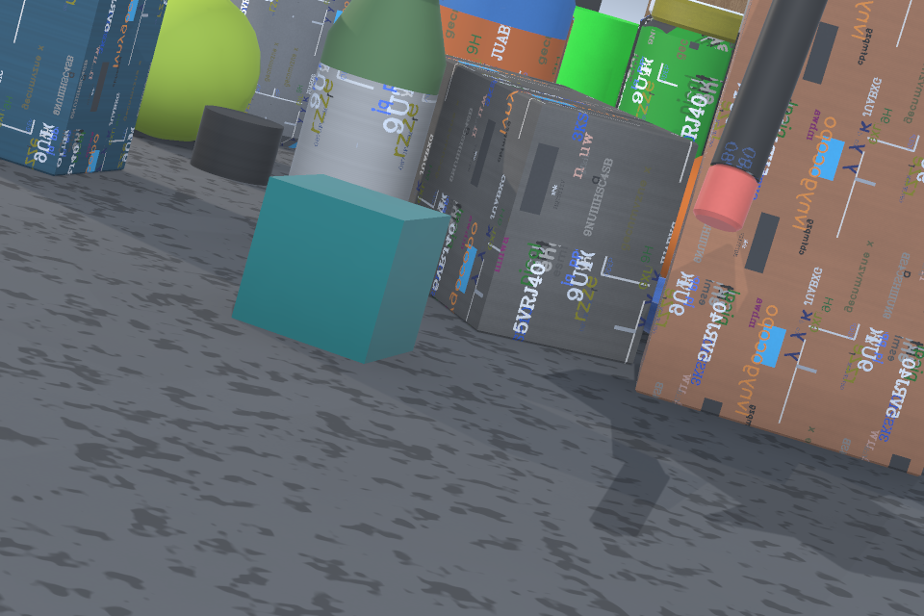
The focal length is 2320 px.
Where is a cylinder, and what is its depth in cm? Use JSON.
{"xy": [236, 145], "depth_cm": 98.1}
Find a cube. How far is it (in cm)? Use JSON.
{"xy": [340, 267], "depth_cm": 67.9}
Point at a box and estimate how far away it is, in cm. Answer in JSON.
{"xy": [549, 210], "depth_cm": 78.3}
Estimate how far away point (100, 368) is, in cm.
58.1
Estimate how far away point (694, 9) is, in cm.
123.5
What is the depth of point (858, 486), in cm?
70.8
